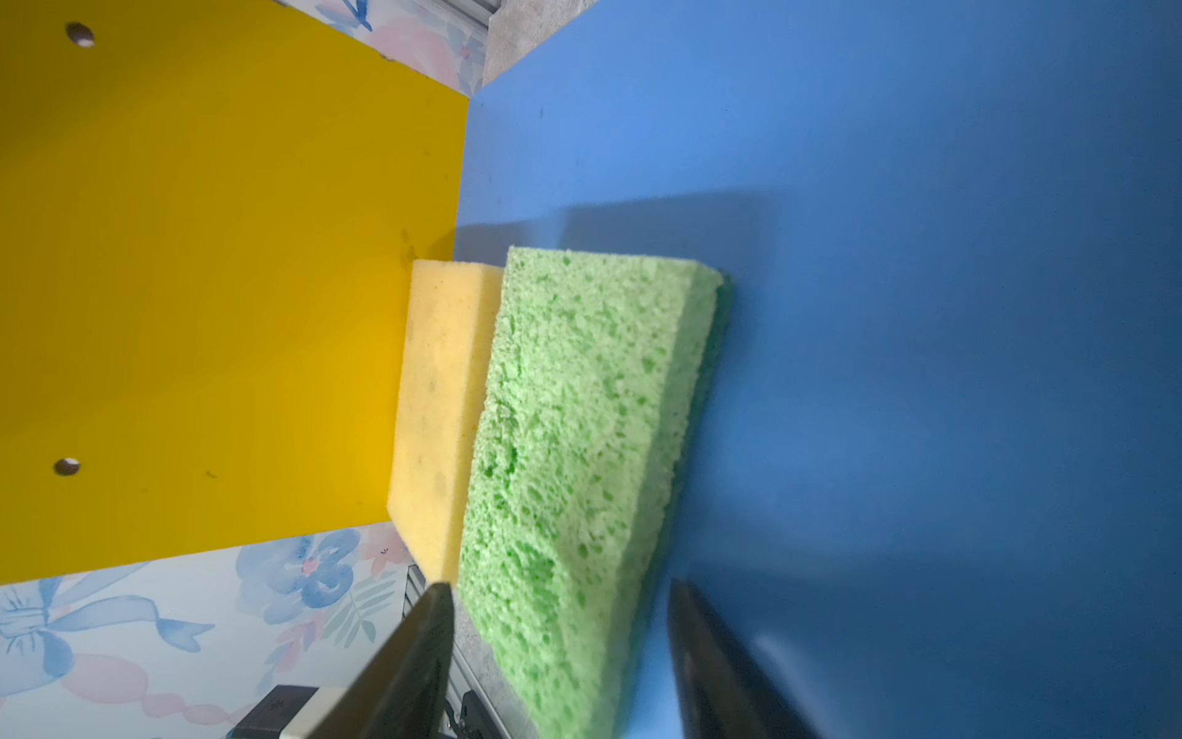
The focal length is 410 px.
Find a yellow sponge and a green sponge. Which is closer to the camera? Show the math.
Yellow sponge: at (453, 306), depth ≈ 15.6 cm
Green sponge: at (605, 342), depth ≈ 9.4 cm
Depths: 9.4 < 15.6
Closer to the camera: green sponge
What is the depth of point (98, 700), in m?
0.427
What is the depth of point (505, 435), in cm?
12.5
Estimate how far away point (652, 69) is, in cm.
11.2
